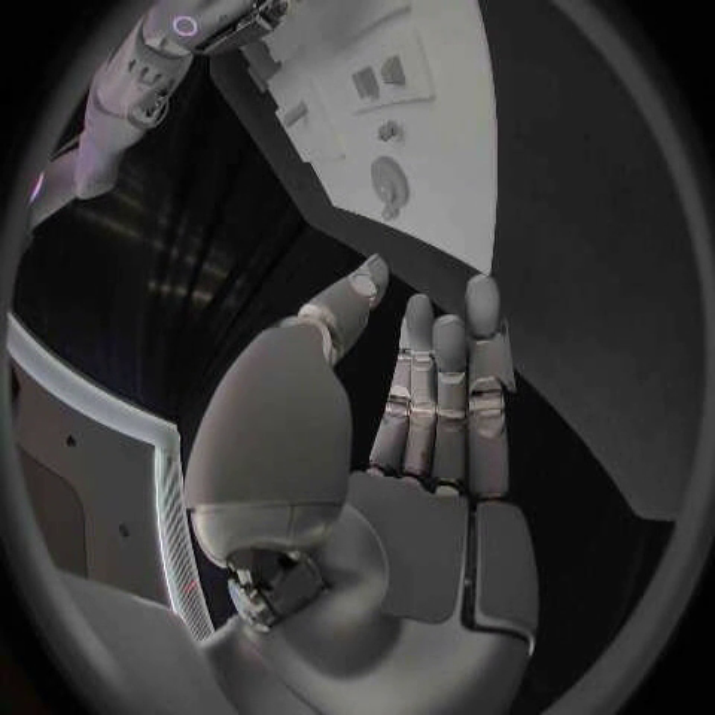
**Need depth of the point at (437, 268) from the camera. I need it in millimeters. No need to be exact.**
308 mm.

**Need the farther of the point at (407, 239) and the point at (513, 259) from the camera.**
The point at (407, 239).

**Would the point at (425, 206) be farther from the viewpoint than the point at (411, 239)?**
No.

